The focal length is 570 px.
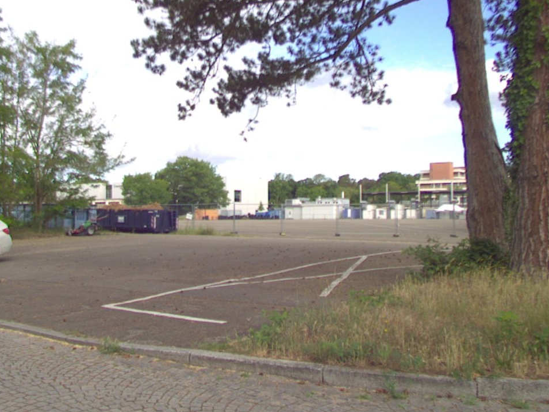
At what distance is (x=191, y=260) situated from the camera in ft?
52.5

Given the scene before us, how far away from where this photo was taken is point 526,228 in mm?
9992

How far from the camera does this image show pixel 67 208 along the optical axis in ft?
90.5

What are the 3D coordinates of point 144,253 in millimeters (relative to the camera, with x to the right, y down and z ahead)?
(-4282, 1508, 18376)

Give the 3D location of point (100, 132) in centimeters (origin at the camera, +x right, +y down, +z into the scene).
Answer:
(-937, -384, 2988)

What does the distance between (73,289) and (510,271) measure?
7.90m

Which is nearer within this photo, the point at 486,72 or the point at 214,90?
the point at 486,72

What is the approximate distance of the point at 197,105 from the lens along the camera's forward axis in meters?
14.0

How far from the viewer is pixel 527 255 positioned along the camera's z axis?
32.8 feet

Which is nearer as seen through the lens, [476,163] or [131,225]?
[476,163]

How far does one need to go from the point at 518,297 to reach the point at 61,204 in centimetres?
2478

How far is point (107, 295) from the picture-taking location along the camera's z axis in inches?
392

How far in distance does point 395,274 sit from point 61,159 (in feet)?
78.2

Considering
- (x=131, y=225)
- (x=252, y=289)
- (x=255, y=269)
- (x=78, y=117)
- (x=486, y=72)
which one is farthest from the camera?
(x=131, y=225)

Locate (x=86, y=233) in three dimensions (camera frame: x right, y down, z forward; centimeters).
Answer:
(-992, 140, 2925)

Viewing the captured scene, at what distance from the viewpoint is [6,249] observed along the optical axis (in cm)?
1554

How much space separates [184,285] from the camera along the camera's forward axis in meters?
11.4

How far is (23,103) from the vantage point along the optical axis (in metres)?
28.7

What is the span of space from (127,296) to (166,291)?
760 millimetres

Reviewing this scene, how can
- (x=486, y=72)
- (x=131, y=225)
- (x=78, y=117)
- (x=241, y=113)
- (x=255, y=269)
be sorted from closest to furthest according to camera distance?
(x=486, y=72) < (x=255, y=269) < (x=241, y=113) < (x=78, y=117) < (x=131, y=225)

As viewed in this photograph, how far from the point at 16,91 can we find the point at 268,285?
705 inches

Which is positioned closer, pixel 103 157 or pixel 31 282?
pixel 31 282

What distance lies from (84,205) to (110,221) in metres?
11.0
